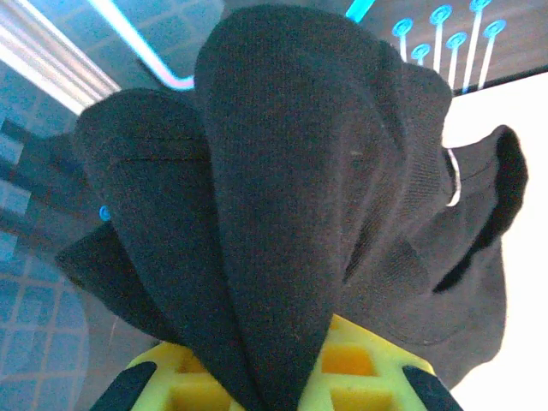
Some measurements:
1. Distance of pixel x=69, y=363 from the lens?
It's about 12.0 inches away.
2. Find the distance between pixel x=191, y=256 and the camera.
It's about 2.4 inches away.
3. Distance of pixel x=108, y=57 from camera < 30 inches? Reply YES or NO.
YES
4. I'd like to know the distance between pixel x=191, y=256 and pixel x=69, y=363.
About 13.1 inches.
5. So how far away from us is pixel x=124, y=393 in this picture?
Pixel x=124, y=393 sits about 2.1 inches away.
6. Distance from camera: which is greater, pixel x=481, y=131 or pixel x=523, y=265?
It would be pixel x=481, y=131.
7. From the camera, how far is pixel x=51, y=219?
Its depth is about 12.5 inches.
